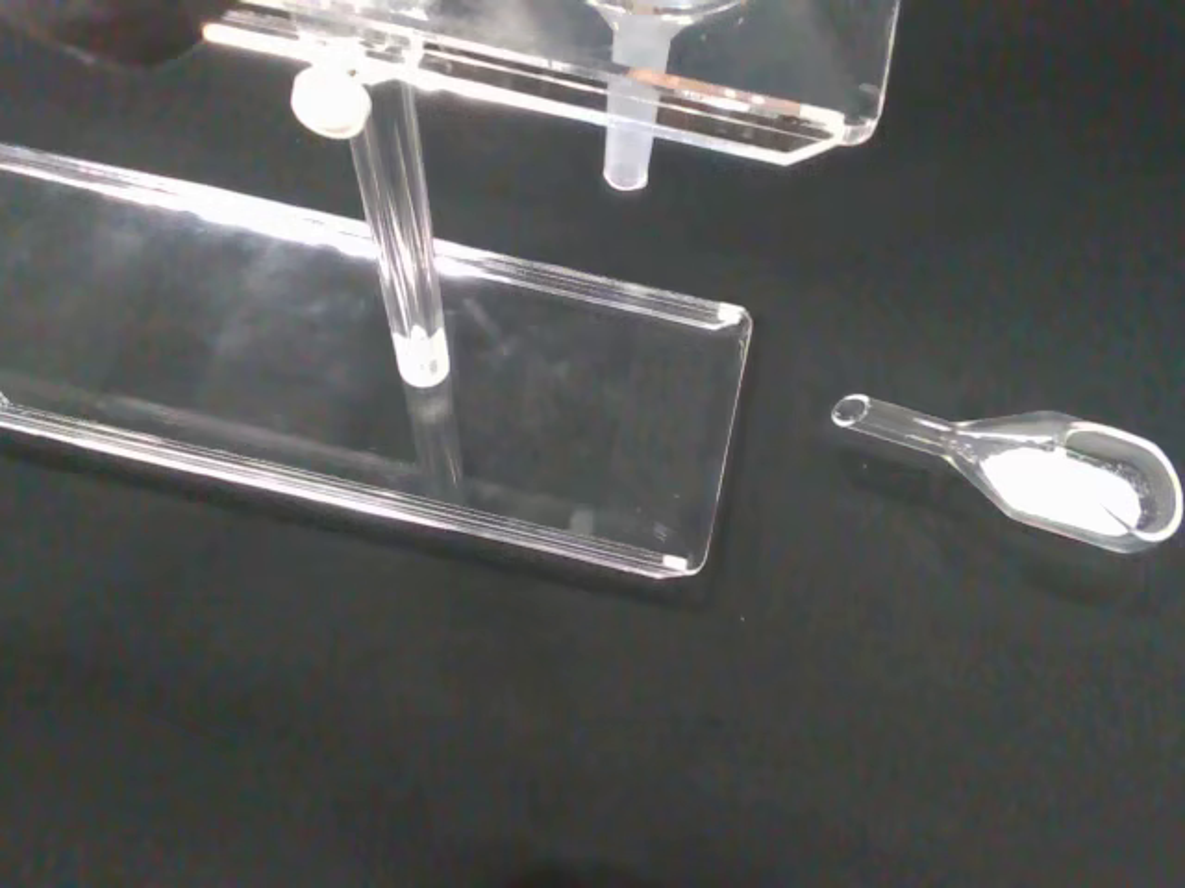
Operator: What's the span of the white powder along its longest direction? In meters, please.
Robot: 0.050
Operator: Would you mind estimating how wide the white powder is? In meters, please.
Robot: 0.021
